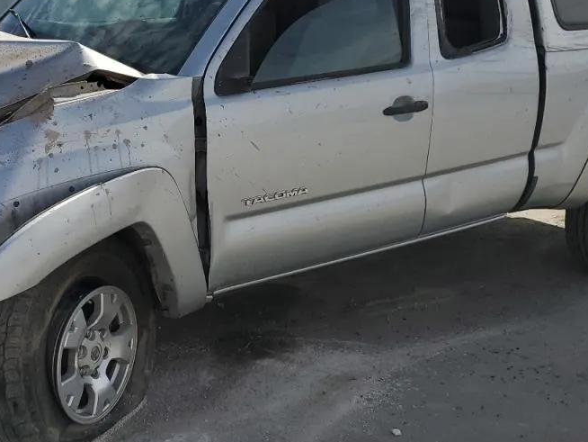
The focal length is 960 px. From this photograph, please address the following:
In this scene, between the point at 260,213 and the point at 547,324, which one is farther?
the point at 547,324

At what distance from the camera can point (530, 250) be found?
6414 mm

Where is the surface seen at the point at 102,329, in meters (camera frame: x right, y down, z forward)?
(-0.73, 0.42, 3.66)

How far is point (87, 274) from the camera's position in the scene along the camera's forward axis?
3.47m

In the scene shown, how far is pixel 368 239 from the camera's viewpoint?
4.52 metres

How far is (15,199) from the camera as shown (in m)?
3.17

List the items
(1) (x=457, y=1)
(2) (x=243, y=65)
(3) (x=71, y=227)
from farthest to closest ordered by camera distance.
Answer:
1. (1) (x=457, y=1)
2. (2) (x=243, y=65)
3. (3) (x=71, y=227)

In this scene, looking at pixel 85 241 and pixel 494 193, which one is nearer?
pixel 85 241

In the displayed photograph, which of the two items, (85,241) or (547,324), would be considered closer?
(85,241)

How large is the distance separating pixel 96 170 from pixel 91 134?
0.43 ft

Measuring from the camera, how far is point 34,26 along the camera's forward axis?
443 centimetres

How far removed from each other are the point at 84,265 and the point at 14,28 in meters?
1.60

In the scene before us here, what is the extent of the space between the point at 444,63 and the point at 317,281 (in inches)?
64.9

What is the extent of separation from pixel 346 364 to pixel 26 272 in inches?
75.7

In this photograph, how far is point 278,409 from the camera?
163 inches

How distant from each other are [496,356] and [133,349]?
1917 mm

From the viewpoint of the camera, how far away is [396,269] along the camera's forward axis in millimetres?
5899

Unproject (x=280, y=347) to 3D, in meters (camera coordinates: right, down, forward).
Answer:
(-0.07, 0.62, 4.73)

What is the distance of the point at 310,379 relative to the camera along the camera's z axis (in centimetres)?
442

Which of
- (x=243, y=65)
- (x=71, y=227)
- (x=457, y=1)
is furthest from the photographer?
(x=457, y=1)

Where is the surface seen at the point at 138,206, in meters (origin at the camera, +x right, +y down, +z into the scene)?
(-0.57, -0.05, 3.50)

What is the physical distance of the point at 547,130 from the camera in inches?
202

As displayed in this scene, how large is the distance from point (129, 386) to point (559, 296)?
9.34ft
